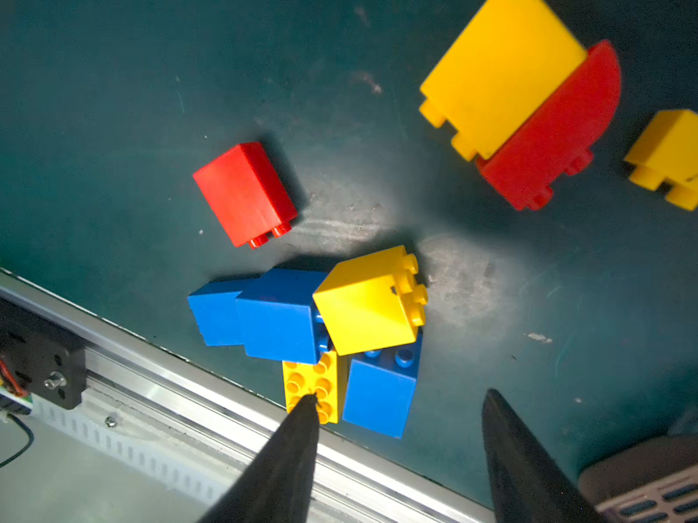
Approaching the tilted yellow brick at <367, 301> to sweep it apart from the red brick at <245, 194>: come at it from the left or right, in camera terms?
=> left
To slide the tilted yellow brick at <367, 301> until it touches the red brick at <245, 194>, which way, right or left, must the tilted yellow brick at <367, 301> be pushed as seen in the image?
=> left
